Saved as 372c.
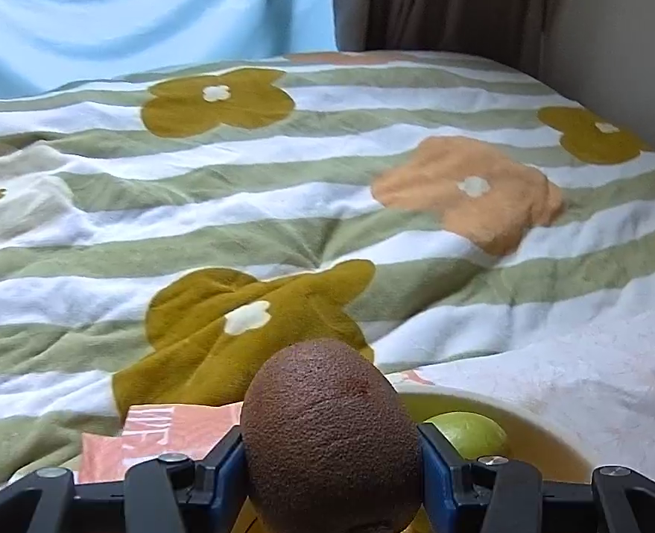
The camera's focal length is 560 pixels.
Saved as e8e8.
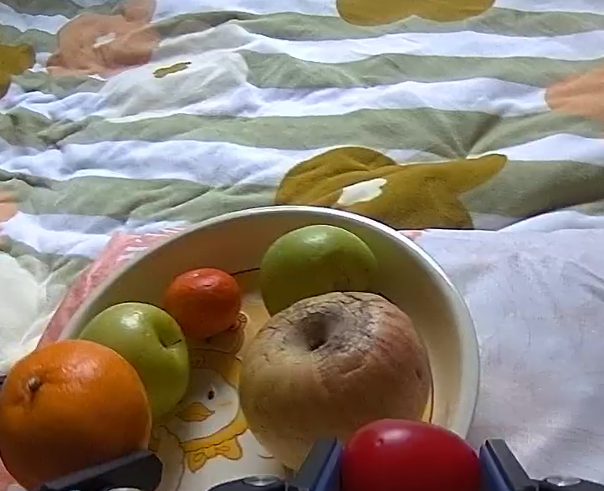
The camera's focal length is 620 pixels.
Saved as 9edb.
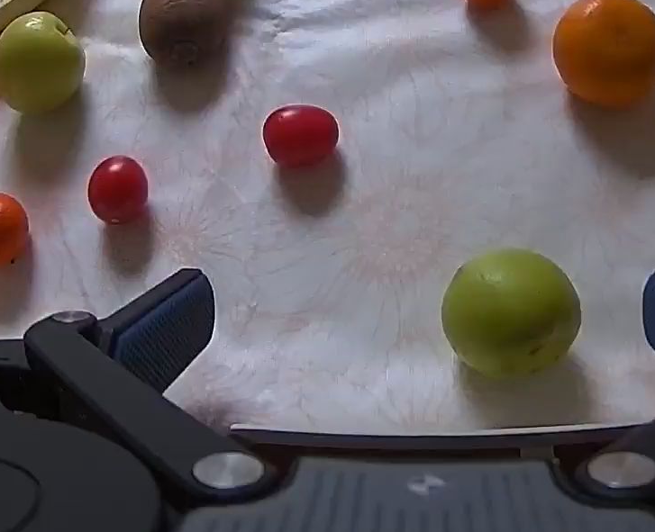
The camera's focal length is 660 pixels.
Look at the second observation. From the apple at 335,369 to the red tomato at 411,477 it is 87 mm.
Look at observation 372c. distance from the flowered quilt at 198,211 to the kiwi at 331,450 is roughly 647 mm
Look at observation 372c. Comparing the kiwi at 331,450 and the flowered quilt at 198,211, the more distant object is the flowered quilt.
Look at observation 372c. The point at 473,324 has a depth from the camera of 602 mm.
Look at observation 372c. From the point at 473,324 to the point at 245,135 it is 486 mm.
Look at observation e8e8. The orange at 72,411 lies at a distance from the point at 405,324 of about 124 mm.
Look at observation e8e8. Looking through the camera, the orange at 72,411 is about 195 mm away.
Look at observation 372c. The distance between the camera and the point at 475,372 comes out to 323 mm.
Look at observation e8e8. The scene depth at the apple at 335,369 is 212 mm.
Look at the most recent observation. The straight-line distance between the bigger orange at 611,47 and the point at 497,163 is 80 mm.
